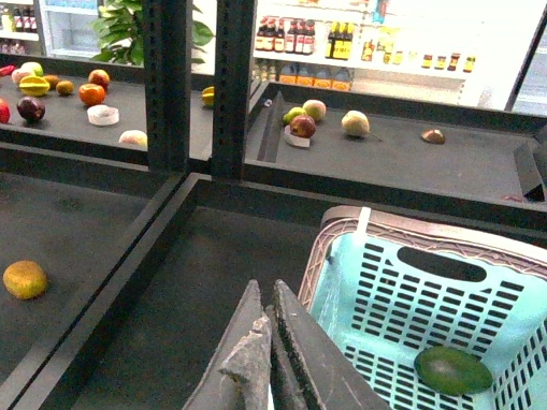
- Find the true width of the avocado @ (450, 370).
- 5.7 cm
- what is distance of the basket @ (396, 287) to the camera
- 57.5 cm
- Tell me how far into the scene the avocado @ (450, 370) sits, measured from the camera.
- 55.3 cm
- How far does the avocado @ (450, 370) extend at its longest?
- 9.9 cm
